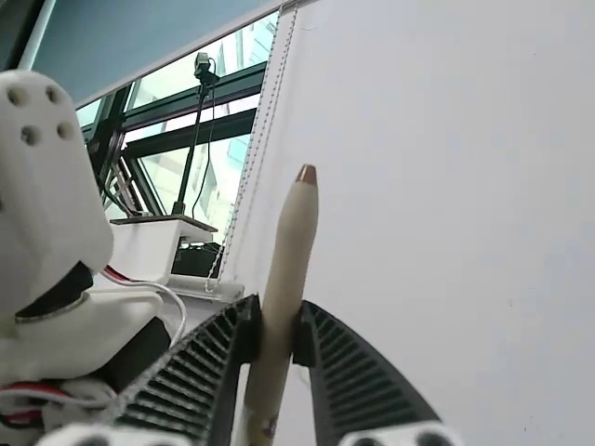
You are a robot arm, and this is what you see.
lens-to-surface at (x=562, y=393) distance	0.340m
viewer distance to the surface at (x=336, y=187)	0.556m
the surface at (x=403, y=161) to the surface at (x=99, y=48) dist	1.290m
